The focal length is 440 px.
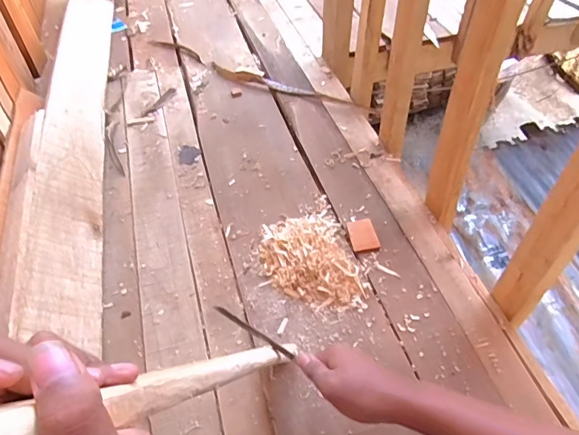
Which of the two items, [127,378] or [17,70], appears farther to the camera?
[17,70]

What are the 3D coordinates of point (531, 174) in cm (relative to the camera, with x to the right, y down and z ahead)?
(78.4, -13.9, 145.5)

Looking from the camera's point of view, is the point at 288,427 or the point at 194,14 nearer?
the point at 288,427

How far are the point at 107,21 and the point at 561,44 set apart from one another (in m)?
1.331

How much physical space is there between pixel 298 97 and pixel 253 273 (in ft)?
1.642

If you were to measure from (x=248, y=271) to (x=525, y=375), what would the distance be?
16.40 inches

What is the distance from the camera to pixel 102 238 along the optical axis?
29.30 inches

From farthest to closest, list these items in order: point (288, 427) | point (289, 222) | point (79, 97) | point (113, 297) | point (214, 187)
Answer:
point (79, 97)
point (214, 187)
point (289, 222)
point (113, 297)
point (288, 427)

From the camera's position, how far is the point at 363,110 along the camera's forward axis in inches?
39.66

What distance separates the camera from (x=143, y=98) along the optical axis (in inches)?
41.70

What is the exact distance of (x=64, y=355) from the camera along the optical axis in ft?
0.573

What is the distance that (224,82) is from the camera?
1089 mm

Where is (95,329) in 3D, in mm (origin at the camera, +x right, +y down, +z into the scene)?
(-278, 160, 628)

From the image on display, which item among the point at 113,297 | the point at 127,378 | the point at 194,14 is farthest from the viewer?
the point at 194,14

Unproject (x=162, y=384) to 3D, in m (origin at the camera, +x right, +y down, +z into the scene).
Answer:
(-0.072, 0.094, 0.247)

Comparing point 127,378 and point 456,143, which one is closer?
point 127,378

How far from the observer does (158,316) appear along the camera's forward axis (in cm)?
65.8

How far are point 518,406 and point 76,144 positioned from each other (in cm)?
85.3

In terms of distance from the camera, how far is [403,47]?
0.795 meters

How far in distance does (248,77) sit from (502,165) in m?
0.863

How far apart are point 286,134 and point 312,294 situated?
0.411 metres

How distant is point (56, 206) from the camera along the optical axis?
28.53 inches

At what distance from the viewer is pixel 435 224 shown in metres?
0.776
